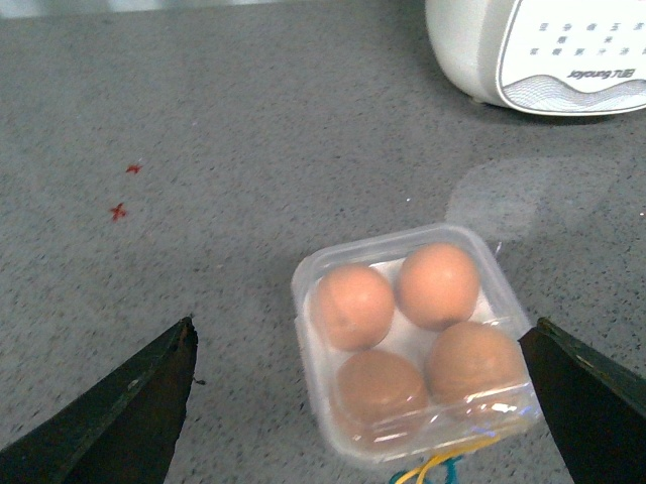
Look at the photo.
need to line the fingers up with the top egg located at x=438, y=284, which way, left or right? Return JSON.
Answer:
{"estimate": "right"}
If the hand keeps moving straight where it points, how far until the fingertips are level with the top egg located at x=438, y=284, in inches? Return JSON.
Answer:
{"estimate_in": 3.2}
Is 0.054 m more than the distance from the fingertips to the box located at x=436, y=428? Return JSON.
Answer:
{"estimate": false}
